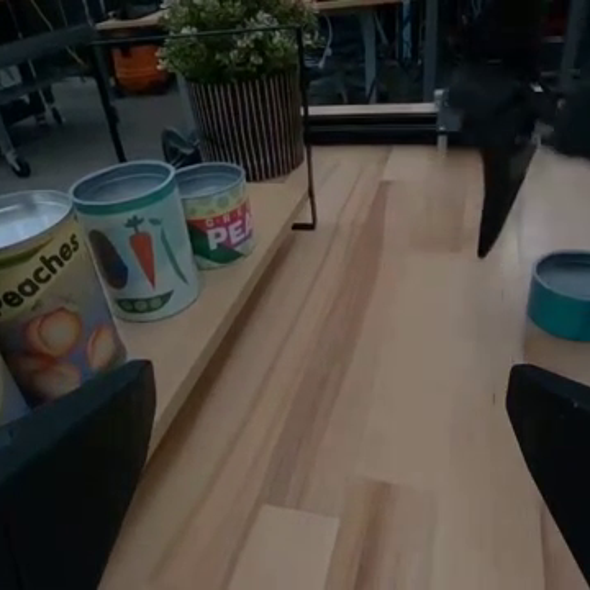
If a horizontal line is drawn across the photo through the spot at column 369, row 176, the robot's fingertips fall below it.
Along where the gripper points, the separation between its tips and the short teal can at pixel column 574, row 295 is 22.3 cm.
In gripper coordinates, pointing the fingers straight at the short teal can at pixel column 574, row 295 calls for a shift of 16.8 cm right and 5.7 cm down.
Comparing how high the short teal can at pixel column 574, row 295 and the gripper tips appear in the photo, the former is higher.
